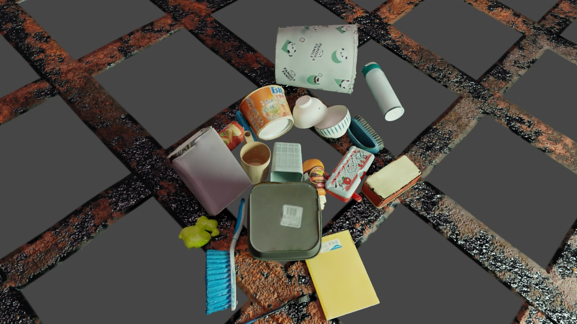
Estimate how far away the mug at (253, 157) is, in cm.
118.3
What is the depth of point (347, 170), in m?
1.177
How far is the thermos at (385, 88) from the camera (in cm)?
139.7
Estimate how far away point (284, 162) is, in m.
1.145
